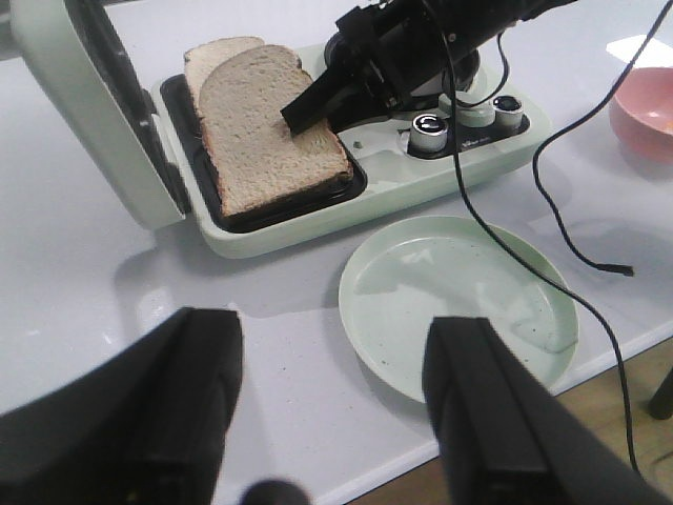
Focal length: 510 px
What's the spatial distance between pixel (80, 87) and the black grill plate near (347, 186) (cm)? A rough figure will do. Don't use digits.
Twenty-two centimetres.
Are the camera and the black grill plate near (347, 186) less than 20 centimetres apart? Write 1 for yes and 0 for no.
0
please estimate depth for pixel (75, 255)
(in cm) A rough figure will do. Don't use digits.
Forty-seven centimetres.
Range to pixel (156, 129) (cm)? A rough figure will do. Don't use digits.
Forty-five centimetres.
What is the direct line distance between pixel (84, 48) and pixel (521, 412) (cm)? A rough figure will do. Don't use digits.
Twenty-seven centimetres.
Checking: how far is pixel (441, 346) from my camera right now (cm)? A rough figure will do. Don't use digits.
Ten centimetres.
